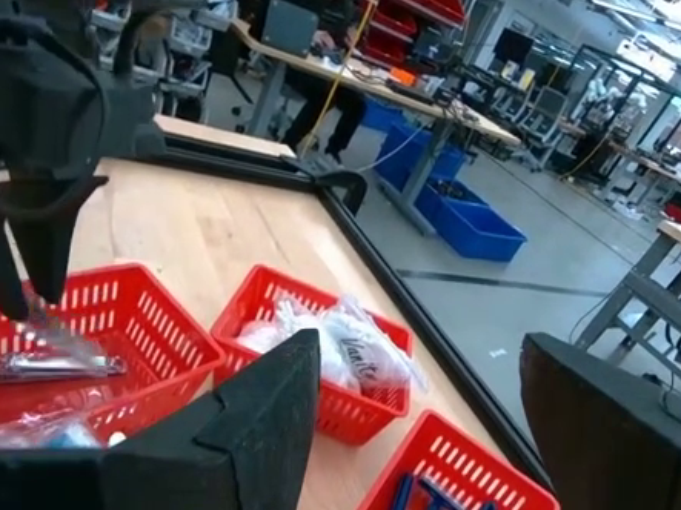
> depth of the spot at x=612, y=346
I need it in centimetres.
Approximately 276.4 centimetres.
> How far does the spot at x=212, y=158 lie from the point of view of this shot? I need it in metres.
It's about 0.680 metres away.
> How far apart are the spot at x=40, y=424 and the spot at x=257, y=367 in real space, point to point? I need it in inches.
That's roughly 7.9 inches.
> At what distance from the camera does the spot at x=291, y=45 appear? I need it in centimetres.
211.0 centimetres from the camera.
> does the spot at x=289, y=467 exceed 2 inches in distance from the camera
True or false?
True.
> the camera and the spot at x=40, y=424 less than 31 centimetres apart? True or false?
True.
